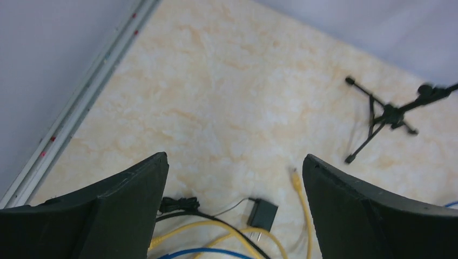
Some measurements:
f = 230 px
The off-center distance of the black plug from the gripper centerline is 4.6 cm right.
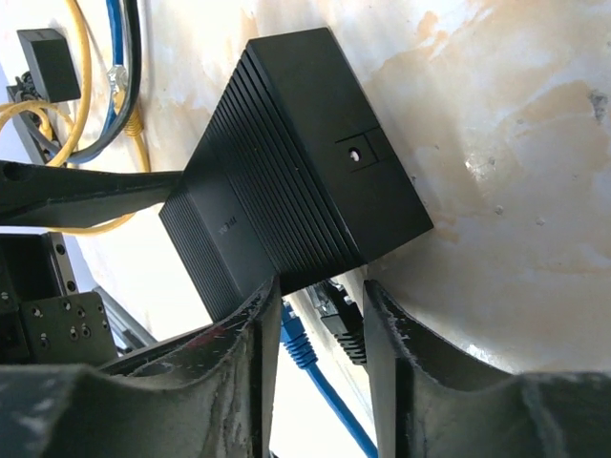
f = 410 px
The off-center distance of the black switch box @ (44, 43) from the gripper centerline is 21.9 cm left.
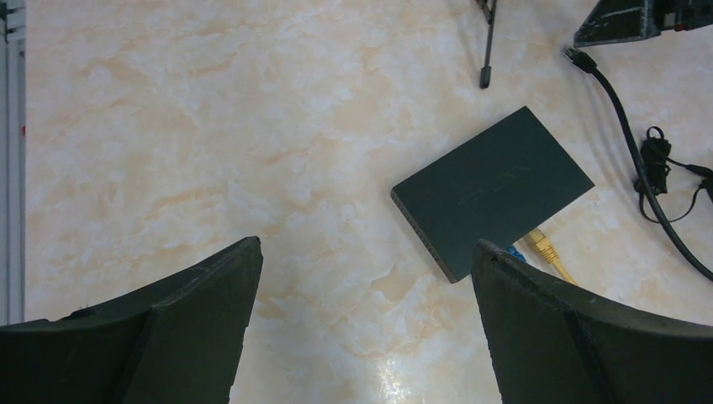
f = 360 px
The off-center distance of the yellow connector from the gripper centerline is 15.8 cm right.
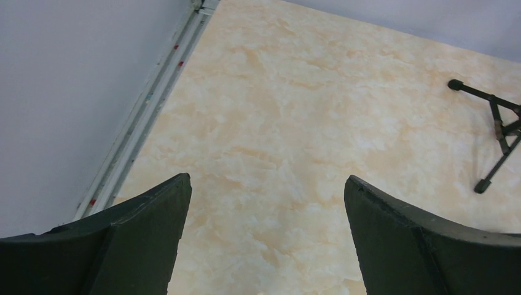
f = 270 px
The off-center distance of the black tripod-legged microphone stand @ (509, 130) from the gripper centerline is 36.4 cm right.
